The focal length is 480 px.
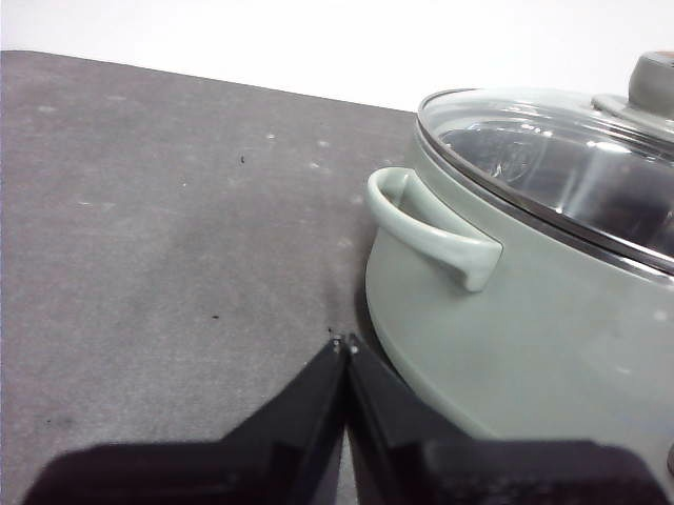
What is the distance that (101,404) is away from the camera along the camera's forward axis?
24.2 centimetres

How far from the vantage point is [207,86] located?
27.18 inches

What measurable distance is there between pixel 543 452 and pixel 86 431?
0.235 metres

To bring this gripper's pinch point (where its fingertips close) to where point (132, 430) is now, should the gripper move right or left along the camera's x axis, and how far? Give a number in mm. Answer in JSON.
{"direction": "left", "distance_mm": 103}

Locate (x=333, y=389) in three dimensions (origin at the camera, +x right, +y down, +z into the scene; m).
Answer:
(-0.002, 0.029, 0.102)

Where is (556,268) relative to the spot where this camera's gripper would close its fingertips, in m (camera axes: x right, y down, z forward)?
(0.082, -0.021, 0.053)

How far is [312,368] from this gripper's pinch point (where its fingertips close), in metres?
0.027

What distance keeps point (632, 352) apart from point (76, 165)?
44.5 cm

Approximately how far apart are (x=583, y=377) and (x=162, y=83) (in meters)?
0.649

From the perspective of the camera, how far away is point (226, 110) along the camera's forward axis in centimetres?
62.1

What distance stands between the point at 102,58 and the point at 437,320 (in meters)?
0.679

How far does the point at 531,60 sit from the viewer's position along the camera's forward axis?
0.773 metres

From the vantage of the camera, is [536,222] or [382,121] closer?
[536,222]

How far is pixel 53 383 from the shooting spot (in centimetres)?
24.7

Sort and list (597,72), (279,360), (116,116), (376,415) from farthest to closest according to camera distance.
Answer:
(597,72), (116,116), (279,360), (376,415)

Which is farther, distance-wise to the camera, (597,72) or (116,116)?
(597,72)

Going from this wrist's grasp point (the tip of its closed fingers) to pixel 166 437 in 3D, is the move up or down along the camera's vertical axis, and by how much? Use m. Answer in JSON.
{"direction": "down", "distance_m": 0.063}

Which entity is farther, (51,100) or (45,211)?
(51,100)

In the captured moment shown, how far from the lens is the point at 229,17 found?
2.250ft

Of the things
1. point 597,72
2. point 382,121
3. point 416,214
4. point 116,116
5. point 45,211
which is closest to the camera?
point 416,214

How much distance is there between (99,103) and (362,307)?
42.8 centimetres

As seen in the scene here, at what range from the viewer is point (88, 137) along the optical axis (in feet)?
1.591

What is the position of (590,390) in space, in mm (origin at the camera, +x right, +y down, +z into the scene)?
(99, 56, 194)

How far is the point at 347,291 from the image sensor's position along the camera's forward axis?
13.94 inches

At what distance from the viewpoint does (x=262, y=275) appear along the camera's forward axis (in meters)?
0.351

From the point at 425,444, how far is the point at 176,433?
21.2 centimetres

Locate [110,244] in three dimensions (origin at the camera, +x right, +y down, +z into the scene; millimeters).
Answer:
(-170, -6, 348)
